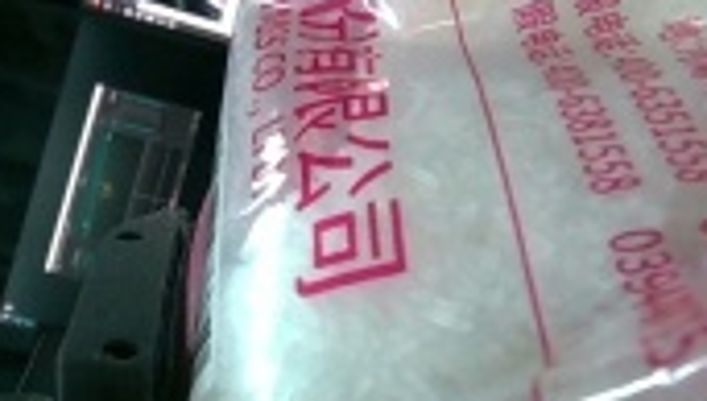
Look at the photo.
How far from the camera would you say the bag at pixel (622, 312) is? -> Close to 0.087 m.
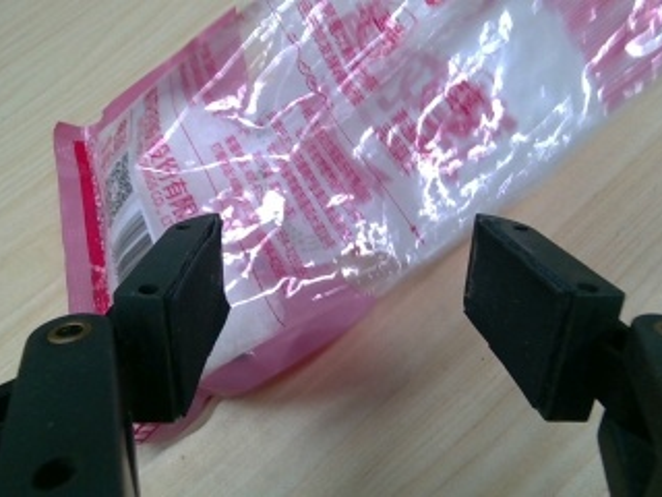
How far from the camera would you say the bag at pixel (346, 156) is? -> Close to 0.141 m.
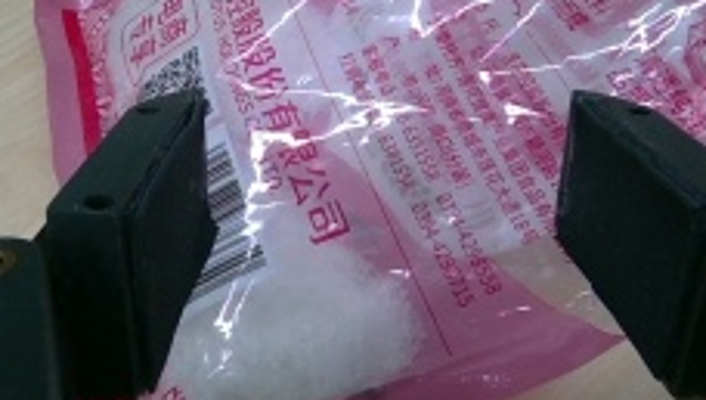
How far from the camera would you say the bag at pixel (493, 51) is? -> Close to 0.140 m.
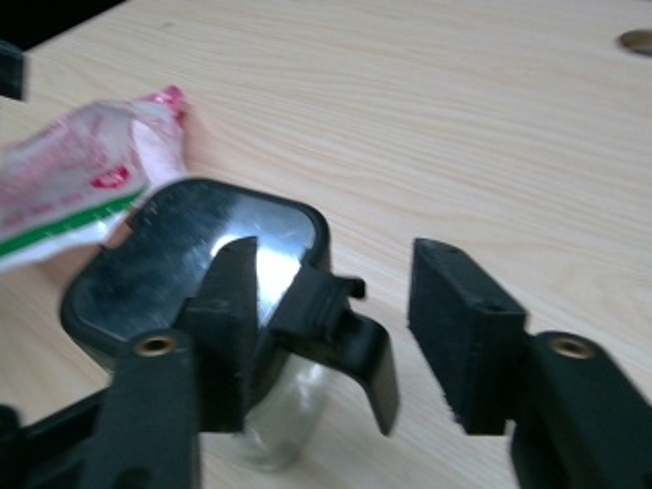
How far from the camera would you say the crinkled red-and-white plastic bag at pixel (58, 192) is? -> Close to 0.206 m.
